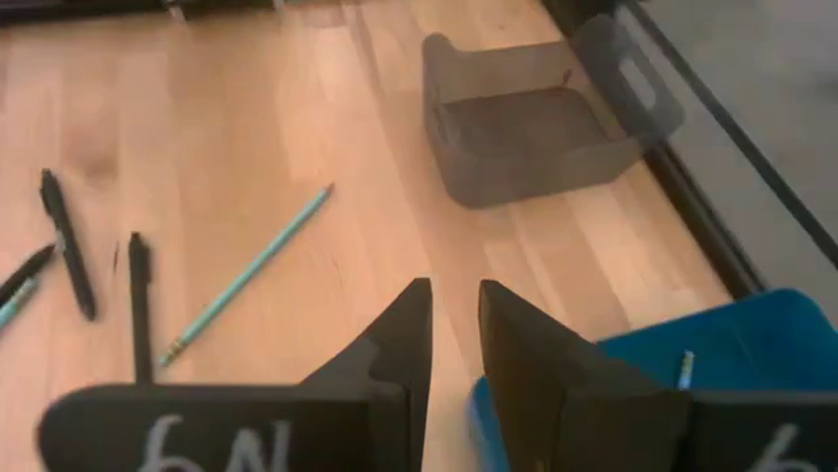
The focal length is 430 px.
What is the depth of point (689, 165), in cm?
40.2
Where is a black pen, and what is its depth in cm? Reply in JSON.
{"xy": [50, 190], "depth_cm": 34.7}
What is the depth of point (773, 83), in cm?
190.3
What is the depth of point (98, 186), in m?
0.360
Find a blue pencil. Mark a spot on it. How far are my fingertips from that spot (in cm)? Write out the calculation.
Where the fingertips would meet: pixel (460, 306), depth ≈ 10.9 cm
Blue pencil: pixel (207, 315), depth ≈ 31.5 cm
Ahead = object depth − fingertip depth = 31.5 − 10.9 = 20.6 cm
Right of the fingertips ≈ -16.8 cm
Down from the fingertips ≈ 4.2 cm
Straight-line distance = √(ahead² + right² + down²) = √(20.6² + (-16.8)² + 4.2²) = 26.9 cm
